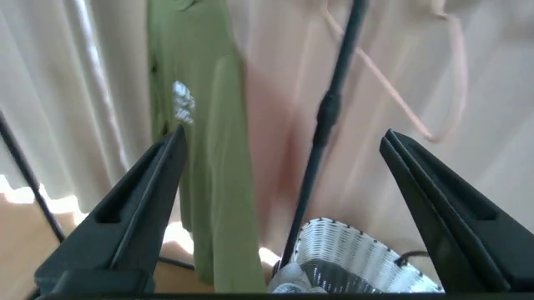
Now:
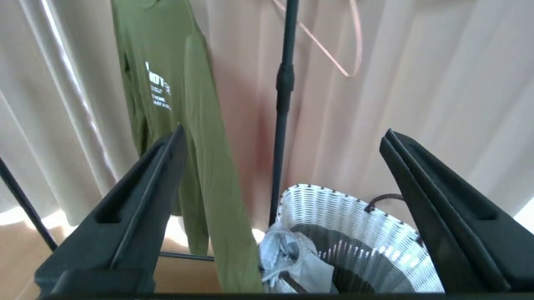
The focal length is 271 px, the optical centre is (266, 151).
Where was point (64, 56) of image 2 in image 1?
[92, 48]
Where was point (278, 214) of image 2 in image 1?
[295, 251]
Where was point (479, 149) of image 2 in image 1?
out of view
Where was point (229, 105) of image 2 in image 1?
[258, 121]
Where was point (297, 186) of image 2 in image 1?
[320, 219]
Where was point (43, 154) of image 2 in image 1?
[61, 142]
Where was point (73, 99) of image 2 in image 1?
[96, 92]
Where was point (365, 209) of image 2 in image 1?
[396, 261]
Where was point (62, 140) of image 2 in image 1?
[81, 132]
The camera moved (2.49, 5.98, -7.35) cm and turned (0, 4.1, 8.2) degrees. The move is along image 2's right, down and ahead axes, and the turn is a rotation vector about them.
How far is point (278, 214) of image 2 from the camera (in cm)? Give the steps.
Match in image 1: (295, 251)
Lens distortion: small
Corrected for the turn = (295, 251) rotated by (0, -4.1, -8.2) degrees = (289, 247)
Shift in y = 247 − 214 = 33 px
Pixels from centre = 247 − 151 = 96 px
Depth = (focal length × move down − pixels from centre × move ahead) / shift = (271 × 5.98 − 96 × (-7.35)) / 33 = (1620.58 − (-705.6)) / 33 = 2326.18 / 33 = 70.5 cm
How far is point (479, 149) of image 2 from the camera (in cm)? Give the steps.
Match in image 1: out of view, so can't triangulate
Depth ≈ 71.8 cm
